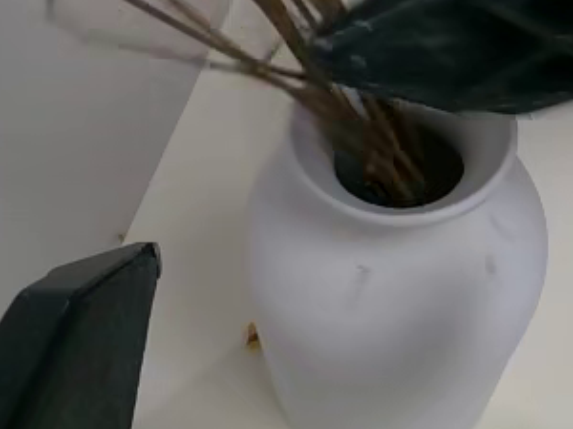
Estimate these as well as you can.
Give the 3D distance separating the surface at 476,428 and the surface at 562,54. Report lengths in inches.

7.6

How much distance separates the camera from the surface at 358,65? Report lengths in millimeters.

84

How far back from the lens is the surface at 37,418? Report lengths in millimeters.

66

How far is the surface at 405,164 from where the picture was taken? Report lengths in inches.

6.0

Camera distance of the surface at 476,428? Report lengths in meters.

0.248

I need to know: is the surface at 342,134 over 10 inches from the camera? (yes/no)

no

